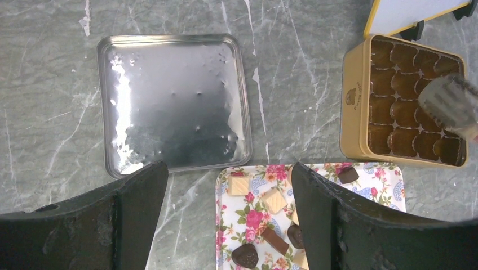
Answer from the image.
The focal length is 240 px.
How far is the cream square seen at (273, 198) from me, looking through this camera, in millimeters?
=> Approx. 333mm.
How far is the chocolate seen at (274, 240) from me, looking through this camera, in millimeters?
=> Approx. 327mm.
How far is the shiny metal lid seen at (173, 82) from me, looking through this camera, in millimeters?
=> Approx. 329mm.
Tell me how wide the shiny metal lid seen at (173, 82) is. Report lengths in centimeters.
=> Approx. 19.0cm.
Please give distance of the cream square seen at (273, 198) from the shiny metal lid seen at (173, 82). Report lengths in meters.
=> Approx. 0.208m.
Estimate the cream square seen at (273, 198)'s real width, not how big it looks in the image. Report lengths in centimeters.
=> Approx. 2.7cm.
